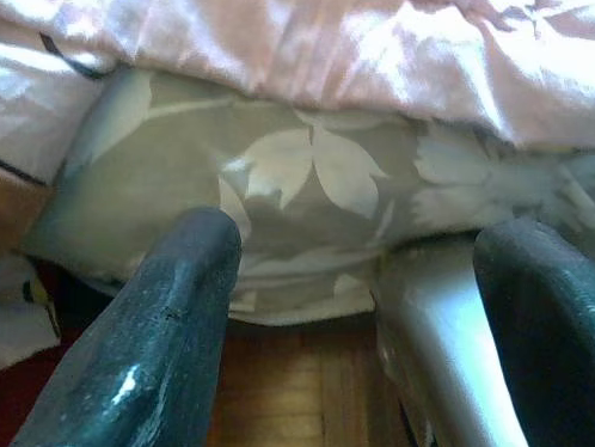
| distance camera to pixel (209, 84) | 9 in |
| pixel (410, 340) observed depth | 9 in |
| sensor-to-pixel (54, 63) distance | 8 in |
| depth of pixel (476, 212) | 9 in |
| pixel (586, 24) depth value | 7 in |
| pixel (415, 206) camera range | 9 in |
| estimated depth of pixel (576, 67) | 7 in |
